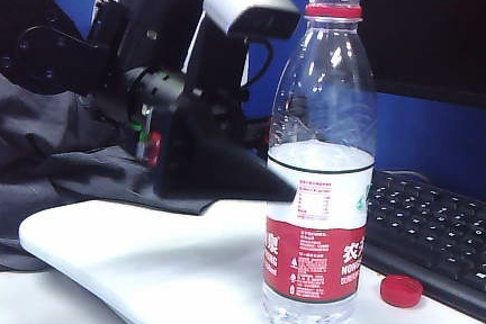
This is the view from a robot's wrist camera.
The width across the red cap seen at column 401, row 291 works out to 31 mm.
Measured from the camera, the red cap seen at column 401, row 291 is 402 mm away.
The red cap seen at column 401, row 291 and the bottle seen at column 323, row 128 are 172 mm apart.
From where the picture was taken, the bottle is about 290 mm away.
